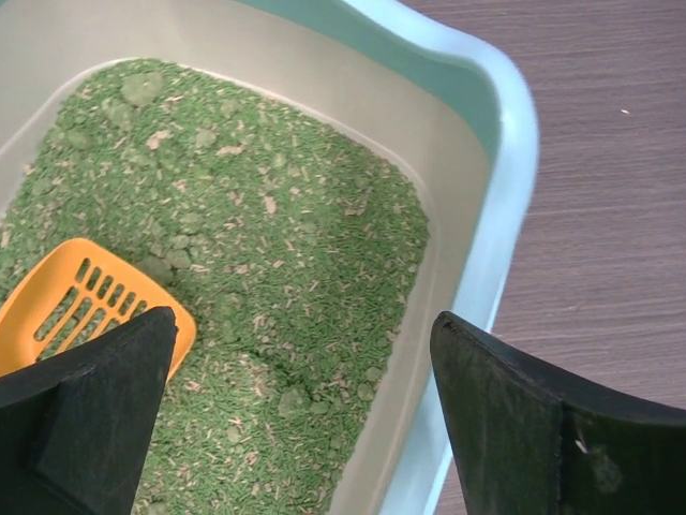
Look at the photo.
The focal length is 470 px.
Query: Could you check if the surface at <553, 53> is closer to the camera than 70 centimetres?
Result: Yep
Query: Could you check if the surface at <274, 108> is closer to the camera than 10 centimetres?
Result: Nope
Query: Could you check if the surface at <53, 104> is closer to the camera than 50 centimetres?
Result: Yep
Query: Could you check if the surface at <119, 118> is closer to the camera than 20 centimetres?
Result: Nope
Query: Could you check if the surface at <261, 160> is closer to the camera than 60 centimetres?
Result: Yep
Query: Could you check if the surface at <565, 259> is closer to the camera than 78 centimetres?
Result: Yep
